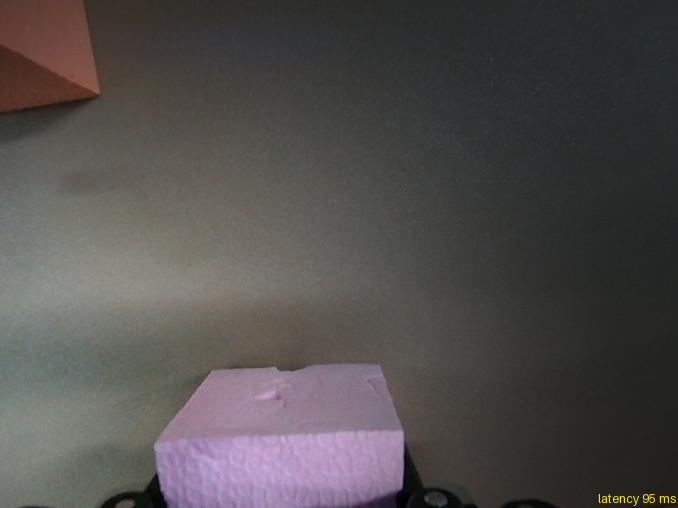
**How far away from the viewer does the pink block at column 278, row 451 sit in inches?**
Approx. 4.4in.

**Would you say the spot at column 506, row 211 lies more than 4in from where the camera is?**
Yep.

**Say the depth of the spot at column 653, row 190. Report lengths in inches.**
Approx. 6.5in.

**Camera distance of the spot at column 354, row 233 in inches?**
Approx. 6.7in.

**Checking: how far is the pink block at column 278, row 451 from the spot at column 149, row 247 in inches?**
Approx. 3.7in.

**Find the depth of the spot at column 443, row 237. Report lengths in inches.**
Approx. 6.7in.

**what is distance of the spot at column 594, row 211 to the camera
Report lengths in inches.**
Approx. 6.5in.

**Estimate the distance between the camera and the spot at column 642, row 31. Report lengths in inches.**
Approx. 6.4in.

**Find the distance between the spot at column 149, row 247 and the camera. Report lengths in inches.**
Approx. 6.8in.

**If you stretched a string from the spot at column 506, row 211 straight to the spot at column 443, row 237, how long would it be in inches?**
Approx. 0.9in.

